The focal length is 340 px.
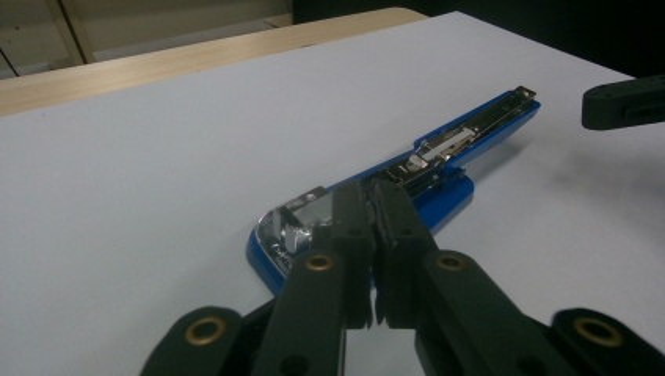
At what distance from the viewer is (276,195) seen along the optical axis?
195 mm

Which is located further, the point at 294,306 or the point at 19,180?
the point at 19,180

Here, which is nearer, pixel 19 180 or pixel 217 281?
pixel 217 281

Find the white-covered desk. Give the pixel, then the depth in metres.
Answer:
(171, 180), 0.193 metres

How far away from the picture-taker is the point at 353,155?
0.749ft

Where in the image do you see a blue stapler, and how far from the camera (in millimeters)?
(438, 168), 184 millimeters

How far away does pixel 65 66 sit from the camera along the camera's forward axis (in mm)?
1103

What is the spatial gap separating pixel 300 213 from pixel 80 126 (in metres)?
0.179

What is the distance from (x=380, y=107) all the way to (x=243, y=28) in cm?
137.0

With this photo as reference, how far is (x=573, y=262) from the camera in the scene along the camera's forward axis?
18.3 centimetres

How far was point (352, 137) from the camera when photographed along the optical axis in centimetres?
24.2

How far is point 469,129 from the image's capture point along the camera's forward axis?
8.10 inches

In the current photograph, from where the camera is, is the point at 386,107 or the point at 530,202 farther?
the point at 386,107

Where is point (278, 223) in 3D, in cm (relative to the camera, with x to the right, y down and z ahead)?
(-2.1, 1.3, 12.9)

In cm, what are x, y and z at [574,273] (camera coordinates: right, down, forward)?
(12.7, 4.5, 17.8)

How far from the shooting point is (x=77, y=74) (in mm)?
302

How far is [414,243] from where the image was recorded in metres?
0.073

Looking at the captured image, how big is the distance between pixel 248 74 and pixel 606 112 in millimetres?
257

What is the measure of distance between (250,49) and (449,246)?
1.019 ft
